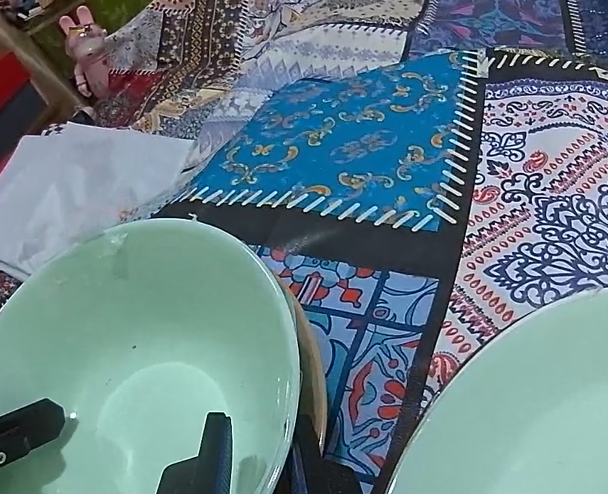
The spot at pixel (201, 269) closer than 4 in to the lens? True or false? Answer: false
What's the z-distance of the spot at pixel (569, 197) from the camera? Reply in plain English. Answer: Depth: 7.8 in.
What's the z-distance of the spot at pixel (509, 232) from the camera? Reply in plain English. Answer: 8.0 in from the camera.
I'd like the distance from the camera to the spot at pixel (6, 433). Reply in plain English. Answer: I'd estimate 5.0 in.
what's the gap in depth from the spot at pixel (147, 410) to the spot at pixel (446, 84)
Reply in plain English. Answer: 5.4 in farther.
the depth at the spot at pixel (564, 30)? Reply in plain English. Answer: The spot at pixel (564, 30) sits about 17.7 in away.
